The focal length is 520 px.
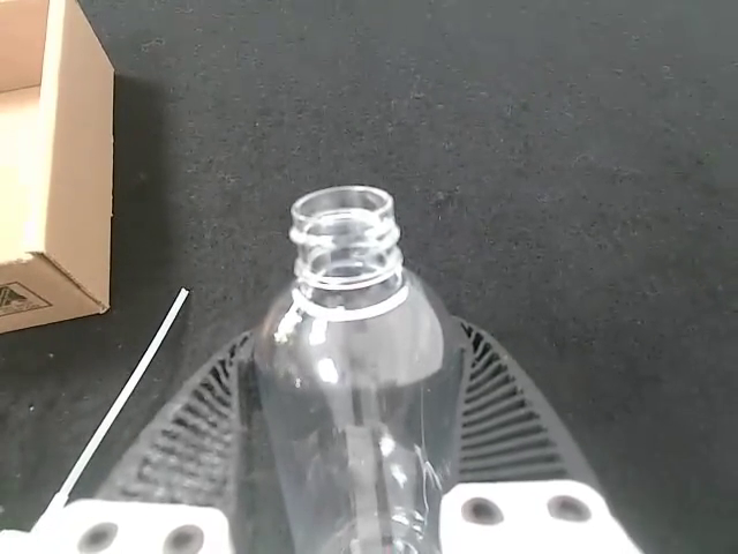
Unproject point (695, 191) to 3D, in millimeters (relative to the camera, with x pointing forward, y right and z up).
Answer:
(238, 151, 36)

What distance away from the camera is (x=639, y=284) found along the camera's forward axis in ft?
0.72

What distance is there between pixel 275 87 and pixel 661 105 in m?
0.20

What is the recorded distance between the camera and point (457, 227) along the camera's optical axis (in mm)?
236

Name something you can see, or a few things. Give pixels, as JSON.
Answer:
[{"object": "open-necked bottle", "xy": [346, 347]}]

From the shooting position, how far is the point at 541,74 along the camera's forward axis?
277 mm

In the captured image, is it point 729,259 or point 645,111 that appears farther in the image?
point 645,111

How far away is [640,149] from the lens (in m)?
0.25

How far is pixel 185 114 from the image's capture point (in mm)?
277

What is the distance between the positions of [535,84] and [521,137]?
3.7cm

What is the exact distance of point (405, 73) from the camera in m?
0.28

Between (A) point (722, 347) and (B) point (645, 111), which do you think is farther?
(B) point (645, 111)

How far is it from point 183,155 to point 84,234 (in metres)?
0.07

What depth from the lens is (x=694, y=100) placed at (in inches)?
10.33

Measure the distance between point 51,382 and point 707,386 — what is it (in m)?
0.26

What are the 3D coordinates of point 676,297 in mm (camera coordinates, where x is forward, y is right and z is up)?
(216, 129, -11)

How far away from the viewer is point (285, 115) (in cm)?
27.3
